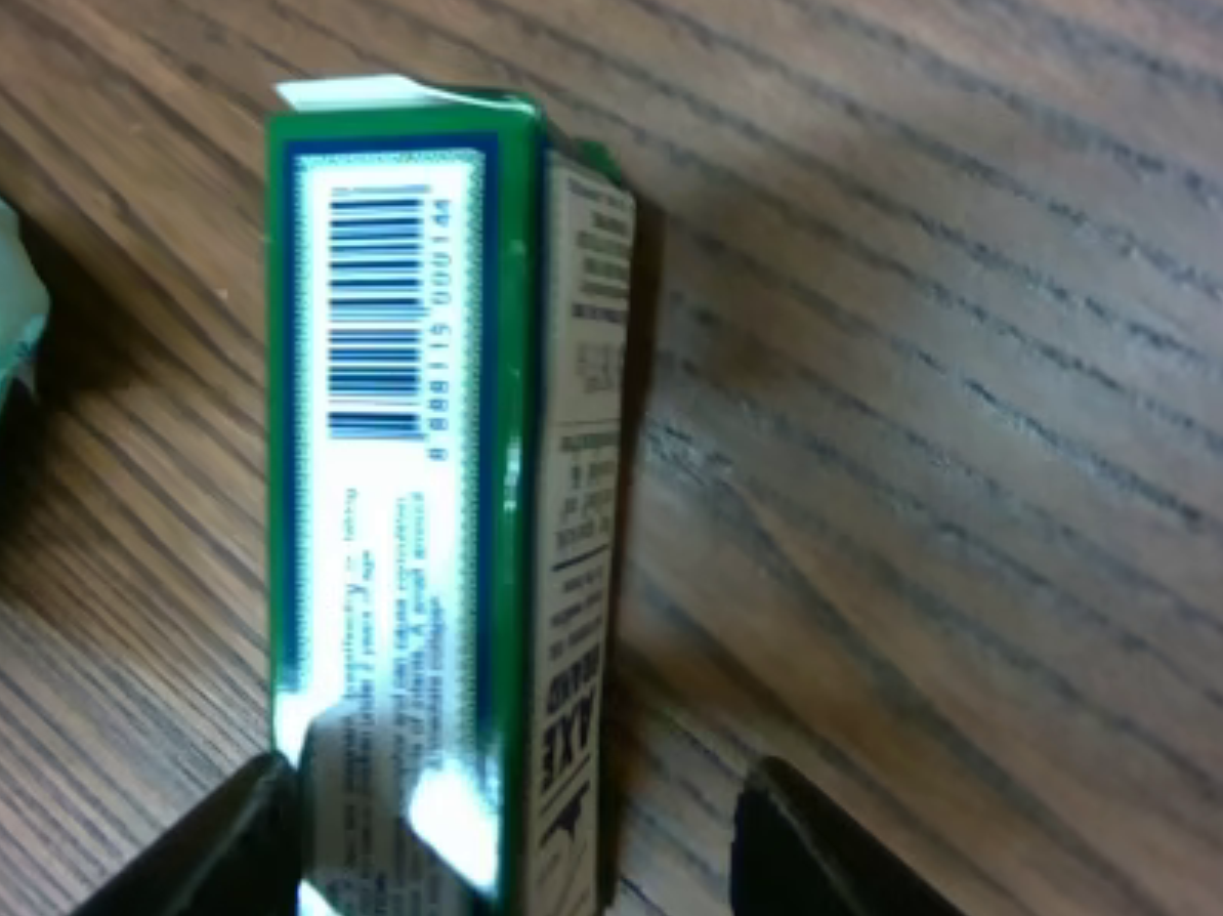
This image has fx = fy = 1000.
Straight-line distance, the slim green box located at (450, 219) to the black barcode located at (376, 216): 7 millimeters.
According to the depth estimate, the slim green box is 89 millimeters from the camera.
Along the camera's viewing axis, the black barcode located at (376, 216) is 91 millimeters out.
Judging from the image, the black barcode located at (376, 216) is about 23 millimeters long.
